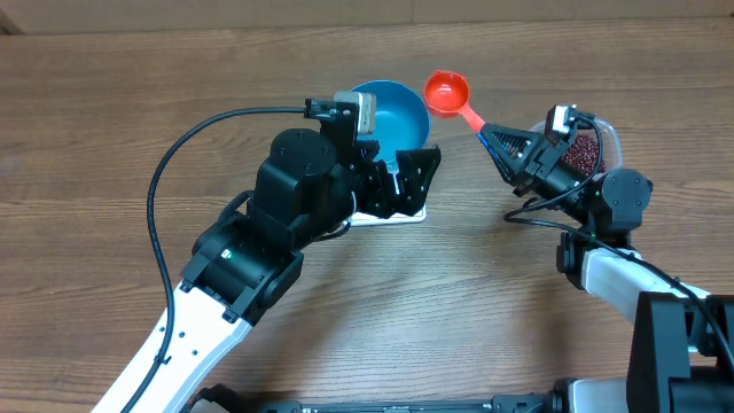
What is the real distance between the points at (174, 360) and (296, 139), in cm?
20.3
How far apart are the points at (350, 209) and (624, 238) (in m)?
0.39
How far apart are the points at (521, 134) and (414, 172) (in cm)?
26.0
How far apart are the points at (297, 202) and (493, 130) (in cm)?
38.4
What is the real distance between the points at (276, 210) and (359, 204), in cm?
12.0
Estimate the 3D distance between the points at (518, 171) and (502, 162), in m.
0.03
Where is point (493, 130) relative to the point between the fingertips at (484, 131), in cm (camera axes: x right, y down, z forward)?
1.1, -0.1, -0.7
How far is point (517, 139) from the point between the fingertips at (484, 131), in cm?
4.7
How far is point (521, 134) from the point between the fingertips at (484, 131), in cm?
5.0
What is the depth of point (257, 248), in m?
0.45
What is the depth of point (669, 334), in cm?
45.2
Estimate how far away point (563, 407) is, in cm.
69.6
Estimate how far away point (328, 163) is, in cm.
43.8
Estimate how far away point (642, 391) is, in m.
0.47
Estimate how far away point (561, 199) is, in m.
0.70
